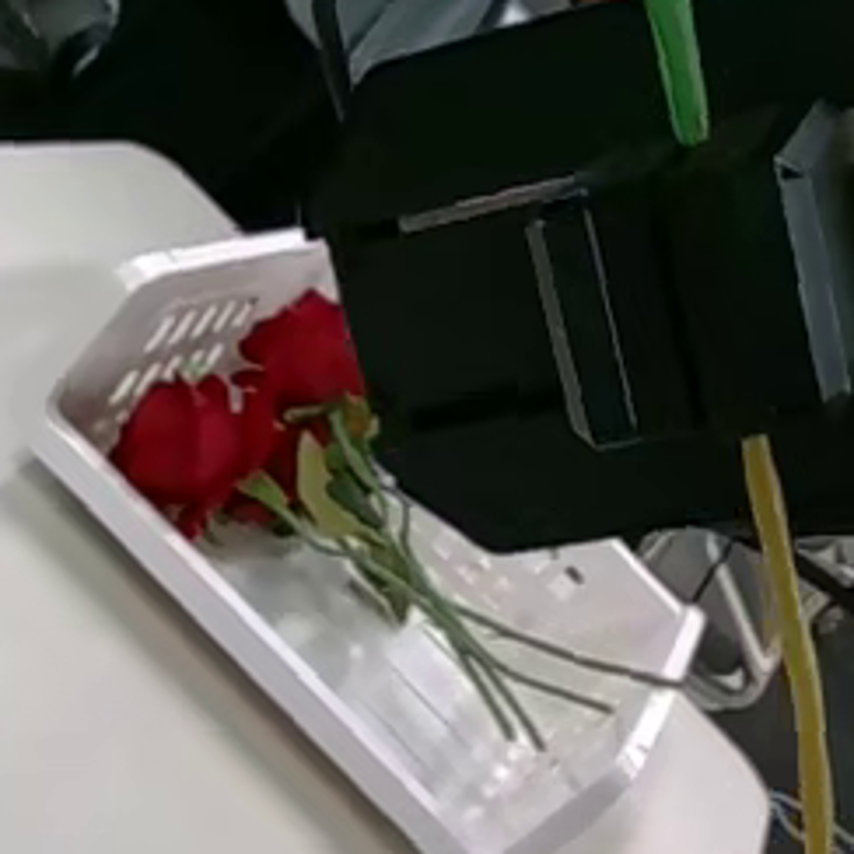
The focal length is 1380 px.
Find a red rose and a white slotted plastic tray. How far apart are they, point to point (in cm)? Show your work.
Red rose: pixel (309, 348), depth: about 78.0 cm
White slotted plastic tray: pixel (453, 761), depth: about 79.3 cm
Gap in the image plane: about 25.0 cm
Depth gap = 79.3 - 78.0 = 1.3 cm
Straight-line distance = sqrt(gap in the image plane^2 + depth gap^2) = sqrt(25.0^2 + 1.3^2) = 25.0 cm
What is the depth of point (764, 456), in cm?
16.7
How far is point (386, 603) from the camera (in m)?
0.855
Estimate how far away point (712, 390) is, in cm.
13.1
